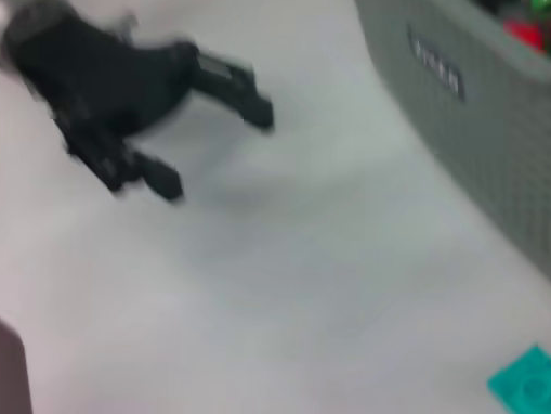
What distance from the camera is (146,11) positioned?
72.3cm

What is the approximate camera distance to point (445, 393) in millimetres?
334

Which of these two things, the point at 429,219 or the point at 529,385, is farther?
the point at 429,219

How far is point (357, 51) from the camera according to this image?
55.5 cm

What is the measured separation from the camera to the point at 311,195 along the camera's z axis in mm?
455

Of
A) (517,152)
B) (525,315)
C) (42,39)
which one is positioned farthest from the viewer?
(42,39)

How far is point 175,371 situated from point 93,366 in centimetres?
5.8

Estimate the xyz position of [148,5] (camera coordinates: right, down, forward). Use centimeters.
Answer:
(-13.8, -22.0, 72.8)

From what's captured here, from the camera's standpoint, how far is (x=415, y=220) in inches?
16.20

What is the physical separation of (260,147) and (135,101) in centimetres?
12.9

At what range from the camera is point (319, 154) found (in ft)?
1.585

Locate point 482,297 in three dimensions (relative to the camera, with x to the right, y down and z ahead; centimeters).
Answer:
(11.5, 5.0, 36.2)

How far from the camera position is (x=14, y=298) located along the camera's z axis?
0.480m

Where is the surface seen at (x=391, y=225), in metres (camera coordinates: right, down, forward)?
(0.074, 0.012, 0.415)

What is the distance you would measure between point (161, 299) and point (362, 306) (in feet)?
0.444

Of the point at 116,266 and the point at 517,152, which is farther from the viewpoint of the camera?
the point at 116,266

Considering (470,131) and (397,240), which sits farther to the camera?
(397,240)

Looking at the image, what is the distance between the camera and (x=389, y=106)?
19.46 inches

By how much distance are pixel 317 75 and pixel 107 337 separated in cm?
27.2

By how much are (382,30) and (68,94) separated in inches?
7.53

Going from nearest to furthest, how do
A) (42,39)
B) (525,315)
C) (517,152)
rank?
(517,152) → (525,315) → (42,39)

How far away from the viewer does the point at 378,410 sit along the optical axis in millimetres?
339

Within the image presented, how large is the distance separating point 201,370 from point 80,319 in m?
0.106
